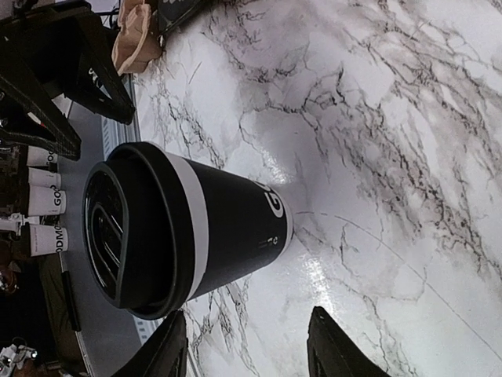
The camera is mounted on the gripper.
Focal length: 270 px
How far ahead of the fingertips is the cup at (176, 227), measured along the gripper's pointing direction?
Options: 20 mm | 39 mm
20 mm
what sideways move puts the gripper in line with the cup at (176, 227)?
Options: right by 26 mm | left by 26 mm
left by 26 mm
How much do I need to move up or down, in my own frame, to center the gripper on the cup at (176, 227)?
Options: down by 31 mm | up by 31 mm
up by 31 mm
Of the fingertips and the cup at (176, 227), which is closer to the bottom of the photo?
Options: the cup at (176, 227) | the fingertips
the fingertips
